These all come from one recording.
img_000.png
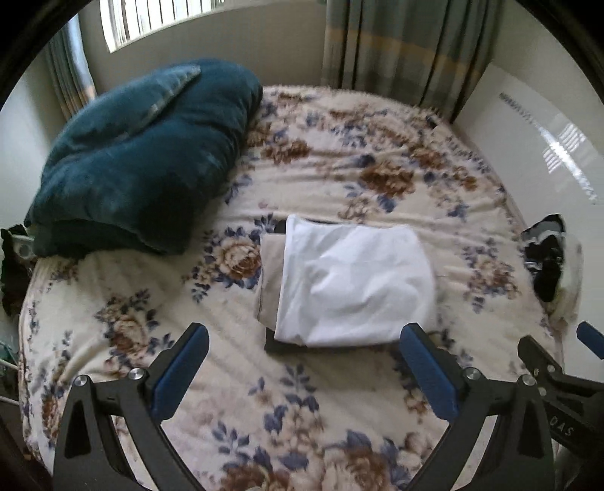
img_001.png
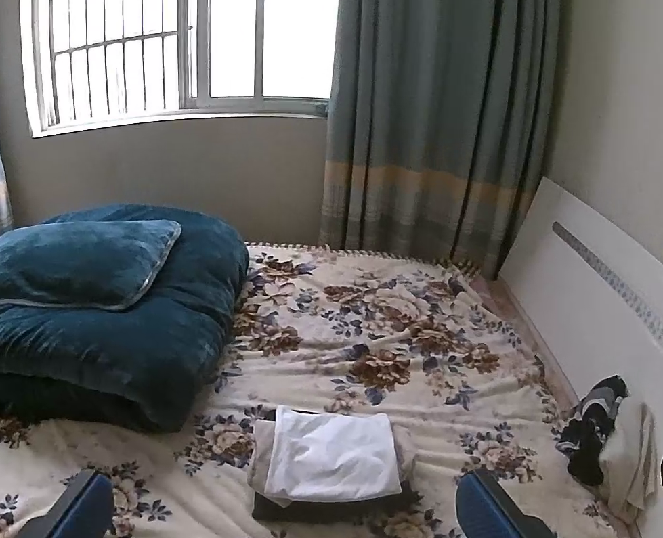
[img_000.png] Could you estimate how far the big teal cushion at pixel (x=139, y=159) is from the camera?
31.9 cm
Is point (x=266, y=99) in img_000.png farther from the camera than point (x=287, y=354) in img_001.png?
no
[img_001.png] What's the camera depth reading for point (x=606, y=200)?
115.7 cm
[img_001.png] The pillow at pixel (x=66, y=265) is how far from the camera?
90.1 cm
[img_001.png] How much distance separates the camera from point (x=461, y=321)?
126.6 cm
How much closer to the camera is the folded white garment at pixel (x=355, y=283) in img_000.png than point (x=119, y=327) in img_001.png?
45.0 cm
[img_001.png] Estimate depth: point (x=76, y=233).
101.9 cm
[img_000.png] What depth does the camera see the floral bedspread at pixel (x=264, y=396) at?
32.1 cm
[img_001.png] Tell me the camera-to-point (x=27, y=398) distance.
72.4 cm
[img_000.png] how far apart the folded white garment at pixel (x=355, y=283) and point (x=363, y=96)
93.4 cm
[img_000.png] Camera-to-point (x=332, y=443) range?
28.4 cm
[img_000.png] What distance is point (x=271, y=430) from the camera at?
29.0 cm
